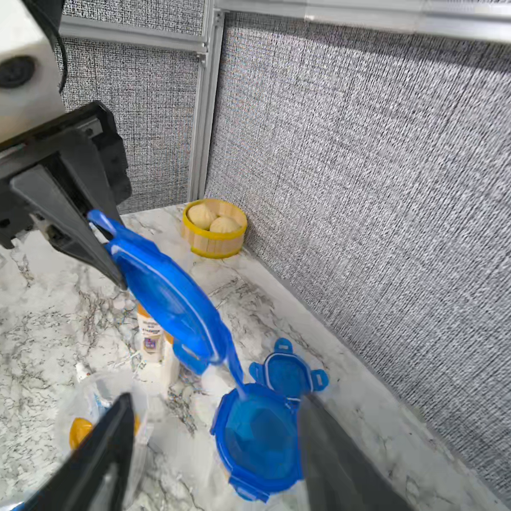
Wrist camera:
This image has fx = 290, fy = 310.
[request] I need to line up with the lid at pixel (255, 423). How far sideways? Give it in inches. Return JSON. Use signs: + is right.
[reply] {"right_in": 1.4}
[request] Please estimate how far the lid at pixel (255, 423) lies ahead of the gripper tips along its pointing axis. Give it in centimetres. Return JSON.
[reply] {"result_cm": 11.8}
